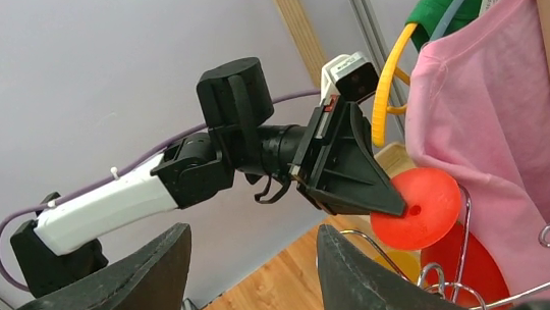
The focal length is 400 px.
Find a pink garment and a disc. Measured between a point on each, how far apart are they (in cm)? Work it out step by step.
Pink garment: at (482, 123), depth ≈ 36.6 cm
Disc: at (430, 192), depth ≈ 32.8 cm
Difference in the image plane ≈ 9.0 cm
Depth difference = 36.6 − 32.8 = 3.8 cm
Distance = √(difference in the image plane² + depth difference²) = √(9.0² + 3.8²) = 9.8 cm
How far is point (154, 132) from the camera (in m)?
0.84
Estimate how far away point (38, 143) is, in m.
0.77
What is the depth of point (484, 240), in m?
0.36
